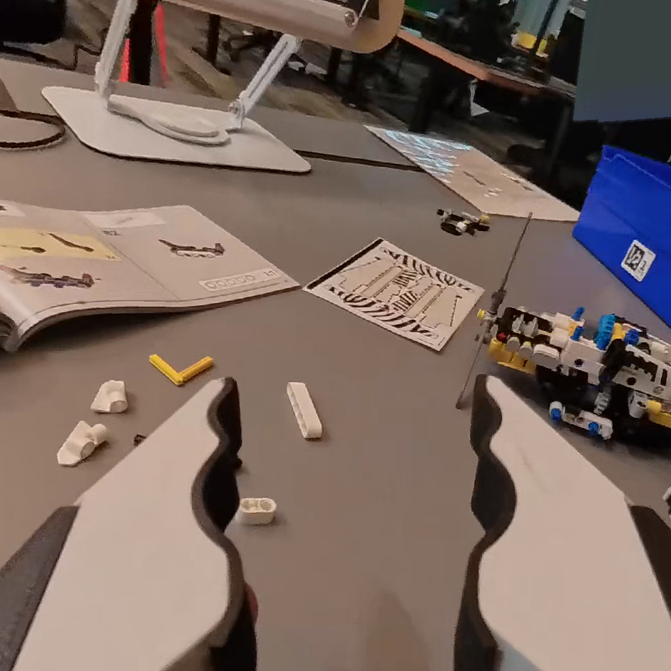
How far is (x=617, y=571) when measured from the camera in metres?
0.07

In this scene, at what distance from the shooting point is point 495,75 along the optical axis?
236.8 cm

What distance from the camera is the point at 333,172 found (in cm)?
66.1

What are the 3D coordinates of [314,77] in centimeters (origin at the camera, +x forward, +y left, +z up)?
(534.7, 13.0, 212.6)

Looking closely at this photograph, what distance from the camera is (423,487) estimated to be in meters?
0.27

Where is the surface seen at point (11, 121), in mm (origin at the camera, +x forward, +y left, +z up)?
(521, 261, 167)

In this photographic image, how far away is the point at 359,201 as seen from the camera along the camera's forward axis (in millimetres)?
608

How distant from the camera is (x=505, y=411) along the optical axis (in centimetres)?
11.2

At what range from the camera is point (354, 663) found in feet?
0.60

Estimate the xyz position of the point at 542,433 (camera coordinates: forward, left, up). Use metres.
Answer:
(0.105, -0.040, -0.019)

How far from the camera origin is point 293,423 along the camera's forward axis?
28.5 cm

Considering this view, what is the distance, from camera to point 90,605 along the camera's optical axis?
0.07 m
